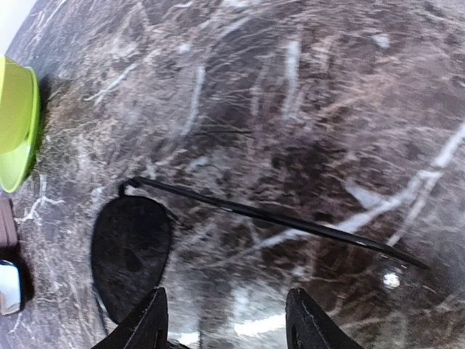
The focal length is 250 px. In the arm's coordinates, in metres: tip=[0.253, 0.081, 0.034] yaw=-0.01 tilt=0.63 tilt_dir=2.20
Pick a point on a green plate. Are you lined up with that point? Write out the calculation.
Green plate: at (15, 163)
Spot straight below the gripper: (247, 279)
Gap right in the image ~ -0.290 m
Gap up in the image ~ 0.073 m
Image right, in the arm's axes = (cos(yaw), sin(yaw)) = (cos(-0.01), sin(-0.01)) = (1.000, -0.010)
Image up, in the arm's axes = (-sin(yaw), cos(yaw)) = (0.010, 1.000)
Move = gap right * image right + gap up * image up = -0.290 * (1.000, -0.010) + 0.073 * (0.010, 1.000) = (-0.289, 0.076) m
Target = tip + move = (0.253, 0.081) + (-0.289, 0.076) = (-0.036, 0.157) m
Distance to move = sqrt((-0.289)**2 + 0.076**2) = 0.299 m
Lined up (within 0.02 m)? 0.299 >= 0.02, so no
